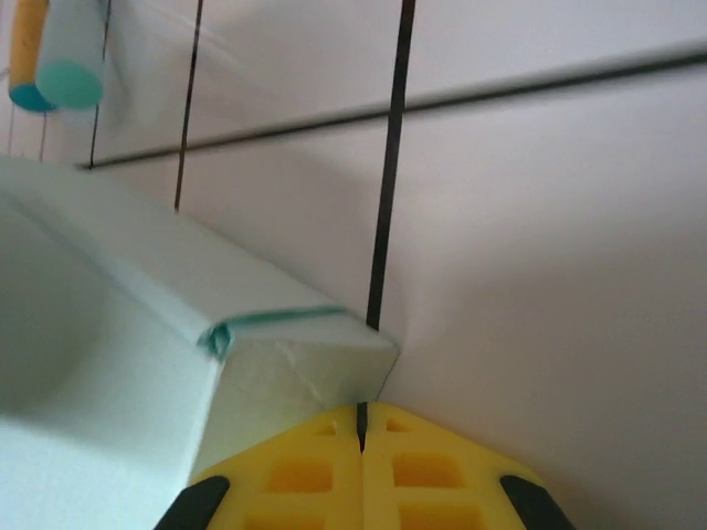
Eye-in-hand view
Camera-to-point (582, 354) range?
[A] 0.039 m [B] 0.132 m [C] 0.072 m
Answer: C
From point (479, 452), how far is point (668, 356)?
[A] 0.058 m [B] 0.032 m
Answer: B
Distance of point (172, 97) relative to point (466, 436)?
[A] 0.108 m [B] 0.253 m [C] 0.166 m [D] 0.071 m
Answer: C
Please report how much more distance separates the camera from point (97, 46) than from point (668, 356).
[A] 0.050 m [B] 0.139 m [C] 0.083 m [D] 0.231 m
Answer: B
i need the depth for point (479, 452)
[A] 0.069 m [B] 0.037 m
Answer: A
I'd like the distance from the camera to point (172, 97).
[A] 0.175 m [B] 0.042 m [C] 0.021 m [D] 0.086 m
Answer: A
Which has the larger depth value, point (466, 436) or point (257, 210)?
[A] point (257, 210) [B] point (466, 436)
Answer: A
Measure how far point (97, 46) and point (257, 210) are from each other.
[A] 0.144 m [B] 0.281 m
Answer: A
